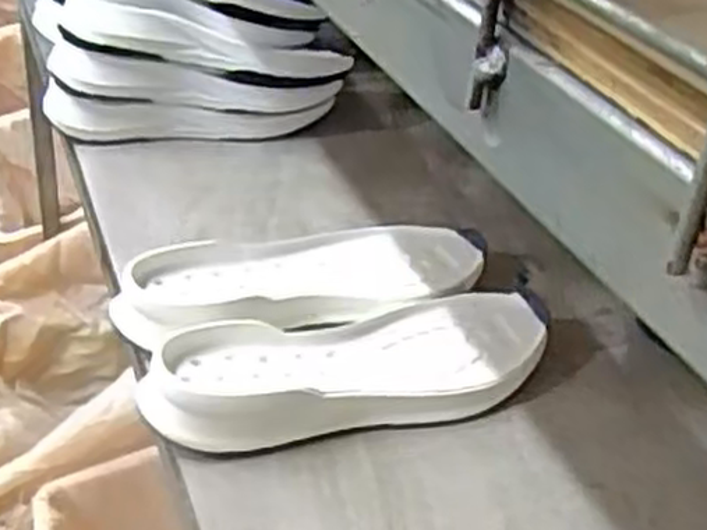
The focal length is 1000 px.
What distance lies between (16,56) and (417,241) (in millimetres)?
1678

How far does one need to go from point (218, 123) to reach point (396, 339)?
1.191 ft

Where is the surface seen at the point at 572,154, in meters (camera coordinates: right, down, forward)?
(0.039, -0.020, 0.181)

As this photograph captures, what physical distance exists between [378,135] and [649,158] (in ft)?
3.000

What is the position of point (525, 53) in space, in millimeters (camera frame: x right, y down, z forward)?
(33, -40, 192)

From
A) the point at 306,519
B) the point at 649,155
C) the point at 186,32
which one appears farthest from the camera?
the point at 186,32

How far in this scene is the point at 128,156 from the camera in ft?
3.151

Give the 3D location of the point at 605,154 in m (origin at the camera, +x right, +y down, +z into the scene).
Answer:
(0.043, -0.019, 0.171)

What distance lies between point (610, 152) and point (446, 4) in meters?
0.064

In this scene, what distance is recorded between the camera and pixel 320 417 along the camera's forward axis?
2.104 ft

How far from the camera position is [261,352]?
0.690m

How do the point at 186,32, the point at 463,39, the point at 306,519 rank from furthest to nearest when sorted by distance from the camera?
1. the point at 186,32
2. the point at 306,519
3. the point at 463,39

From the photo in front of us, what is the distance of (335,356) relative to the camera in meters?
0.706

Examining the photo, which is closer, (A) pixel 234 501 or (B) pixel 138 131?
(A) pixel 234 501

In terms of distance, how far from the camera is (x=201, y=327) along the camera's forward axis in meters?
0.677

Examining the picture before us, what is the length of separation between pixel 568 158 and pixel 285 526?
0.443 m

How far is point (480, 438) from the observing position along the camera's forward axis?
0.670 m

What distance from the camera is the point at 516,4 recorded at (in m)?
0.191

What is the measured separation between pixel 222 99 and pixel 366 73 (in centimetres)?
22.2

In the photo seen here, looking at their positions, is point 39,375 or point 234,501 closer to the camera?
point 234,501

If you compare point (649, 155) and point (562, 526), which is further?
point (562, 526)

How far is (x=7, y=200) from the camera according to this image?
184.8cm

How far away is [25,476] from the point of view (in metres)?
1.206
